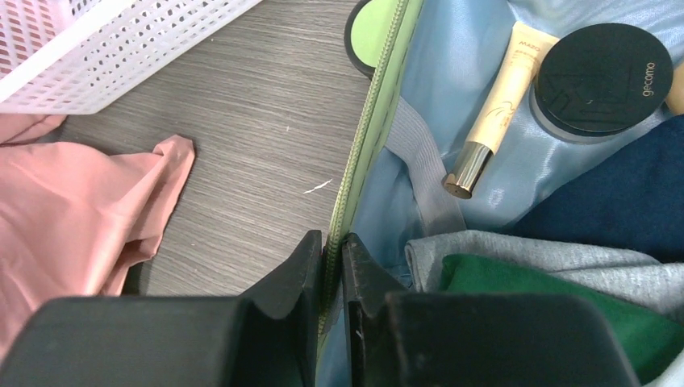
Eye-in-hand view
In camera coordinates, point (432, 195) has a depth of 8.1 inches.
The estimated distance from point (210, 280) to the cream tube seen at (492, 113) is 9.9 inches.
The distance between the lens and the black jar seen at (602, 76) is 7.5 inches.
